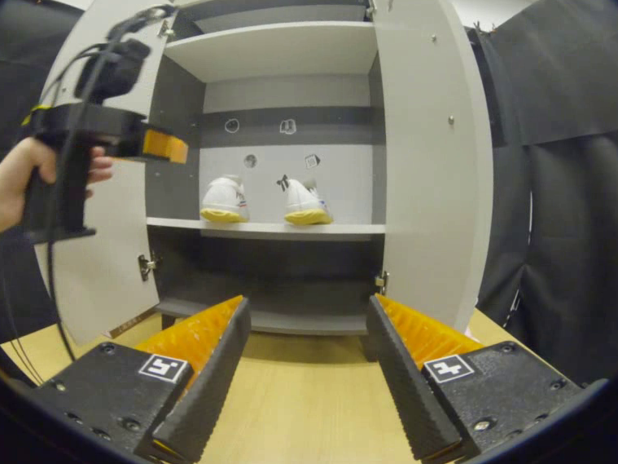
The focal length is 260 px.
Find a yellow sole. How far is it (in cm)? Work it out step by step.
Location: (309, 216)
Endpoints: (285, 218), (329, 216)
Size in the image = √((329 − 285)² + (218 − 216)²) = 44 px
Real size ≈ 7.1 cm
Distance = focal length × real size / size in the image = 260 × 7.1 / 44 = 42.0 cm
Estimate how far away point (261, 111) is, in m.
0.702
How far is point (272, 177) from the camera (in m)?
0.715
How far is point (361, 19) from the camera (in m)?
0.537
